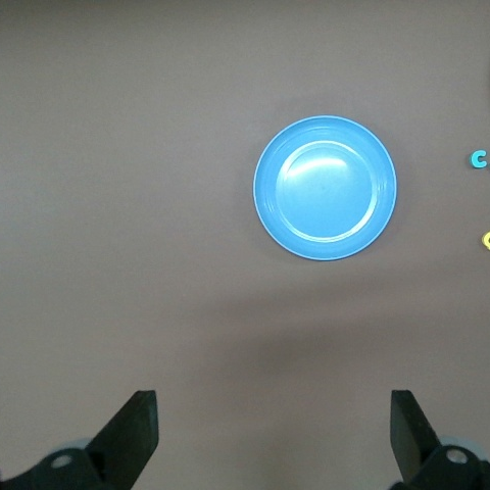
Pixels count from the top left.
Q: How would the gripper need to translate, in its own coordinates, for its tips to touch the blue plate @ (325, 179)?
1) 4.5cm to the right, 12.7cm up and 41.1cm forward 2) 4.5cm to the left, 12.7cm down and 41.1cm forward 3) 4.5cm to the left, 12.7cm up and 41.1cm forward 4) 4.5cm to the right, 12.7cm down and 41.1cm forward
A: 1) 4.5cm to the right, 12.7cm up and 41.1cm forward
